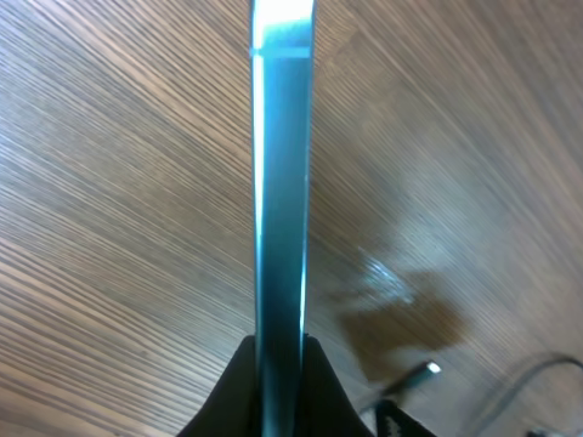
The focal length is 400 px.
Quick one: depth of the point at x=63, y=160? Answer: 8 inches
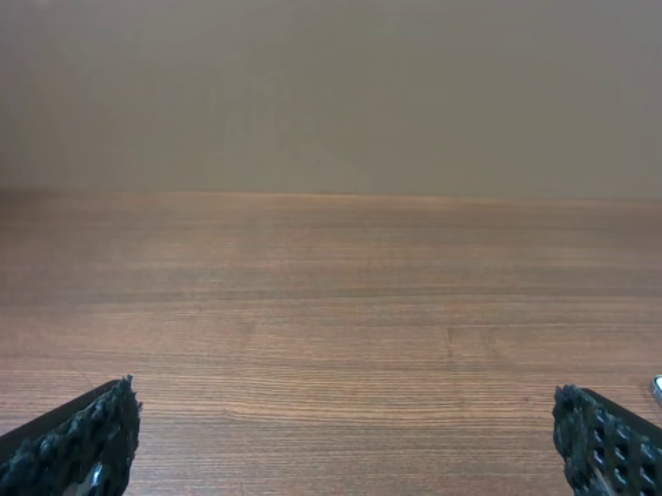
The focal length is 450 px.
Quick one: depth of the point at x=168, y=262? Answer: 19 inches
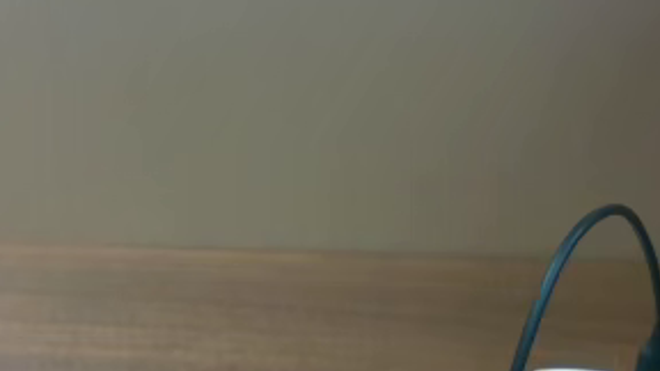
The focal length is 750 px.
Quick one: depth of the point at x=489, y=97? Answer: 24 inches
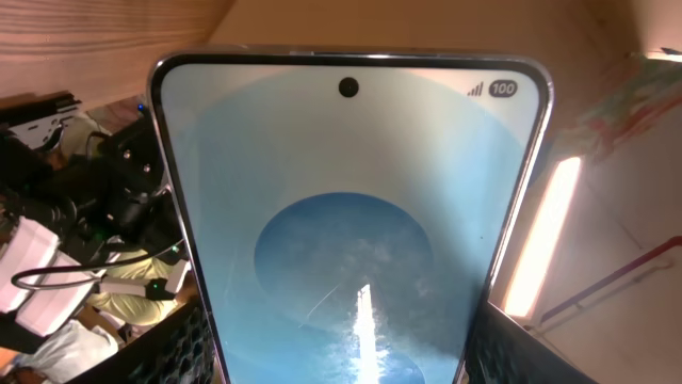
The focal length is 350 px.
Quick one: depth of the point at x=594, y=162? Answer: 96 inches
